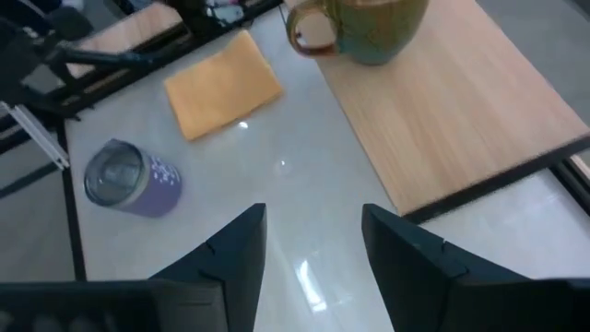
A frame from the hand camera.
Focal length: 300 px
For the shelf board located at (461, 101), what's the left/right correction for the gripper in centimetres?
About 16.5 centimeters right, I think.
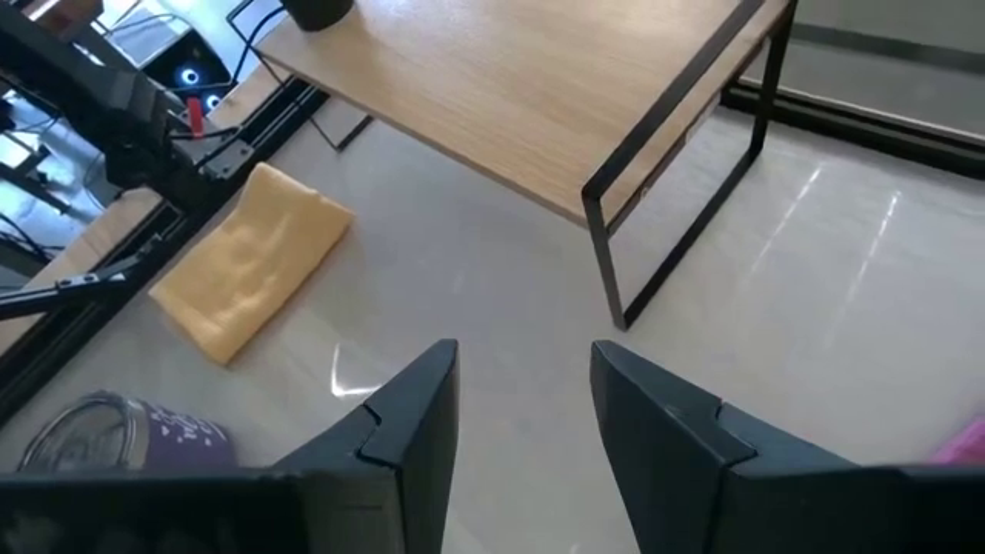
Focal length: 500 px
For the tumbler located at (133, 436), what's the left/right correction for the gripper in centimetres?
About 26.7 centimeters left, I think.
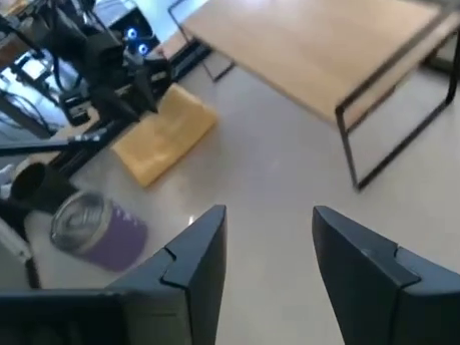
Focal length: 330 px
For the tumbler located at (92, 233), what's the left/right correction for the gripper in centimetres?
About 23.2 centimeters left, I think.
